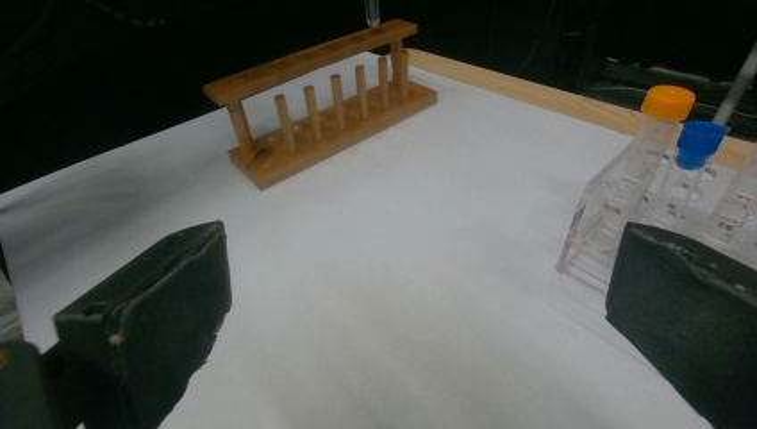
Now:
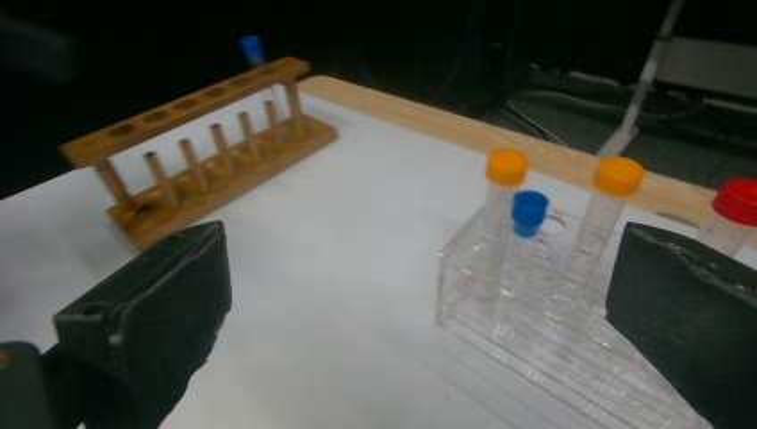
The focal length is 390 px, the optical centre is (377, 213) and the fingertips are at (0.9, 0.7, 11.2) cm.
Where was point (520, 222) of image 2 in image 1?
[687, 151]
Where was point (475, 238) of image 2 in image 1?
[617, 178]
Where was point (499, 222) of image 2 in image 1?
[643, 163]
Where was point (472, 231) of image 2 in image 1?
[614, 171]
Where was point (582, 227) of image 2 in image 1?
[738, 176]
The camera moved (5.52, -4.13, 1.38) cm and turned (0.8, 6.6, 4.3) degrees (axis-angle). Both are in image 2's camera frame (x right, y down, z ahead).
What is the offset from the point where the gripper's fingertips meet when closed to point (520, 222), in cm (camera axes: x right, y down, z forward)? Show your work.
Same point in image 1: (687, 151)
Lens distortion: small
Without the rotation = (687, 151) rotated by (-0.8, -6.6, -4.3) degrees = (614, 142)
Disparity in x = 614 − 520 = 94 px
Pixels from centre = 614 − 377 = 237 px
Depth = (focal length × move right − pixels from centre × move ahead) / disparity = (390 × 5.52 − 237 × 1.38) / 94 = (2152.8 − 327.06) / 94 = 1825.74 / 94 = 19.4 cm
Right of the camera = (x − centre x) × depth / focal length = (520 − 377) × 19.4 / 390 = 7.1 cm
Down from the camera = (y − centre y) × depth / focal length = (222 − 213) × 19.4 / 390 = 0.4 cm
From the fingertips = (right, down, depth) − fingertips = (7.1, 0.4, 19.4) − (0.9, 0.7, 11.2) = (6.2, -0.3, 8.2) cm
Between the fingers? no
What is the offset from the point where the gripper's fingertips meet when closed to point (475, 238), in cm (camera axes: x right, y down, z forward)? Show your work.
Same point in image 1: (617, 178)
Lens distortion: small
Without the rotation = (617, 178) rotated by (-0.8, -6.6, -4.3) degrees = (556, 170)
Disparity in x = 556 − 475 = 81 px
Pixels from centre = 556 − 377 = 179 px
Depth = (focal length × move right − pixels from centre × move ahead) / disparity = (390 × 5.52 − 179 × 1.38) / 81 = (2152.8 − 247.02) / 81 = 1905.78 / 81 = 23.5 cm
Right of the camera = (x − centre x) × depth / focal length = (475 − 377) × 23.5 / 390 = 5.9 cm
Down from the camera = (y − centre y) × depth / focal length = (238 − 213) × 23.5 / 390 = 1.5 cm
From the fingertips = (right, down, depth) − fingertips = (5.9, 1.5, 23.5) − (0.9, 0.7, 11.2) = (5.0, 0.8, 12.3) cm
Between the fingers? no
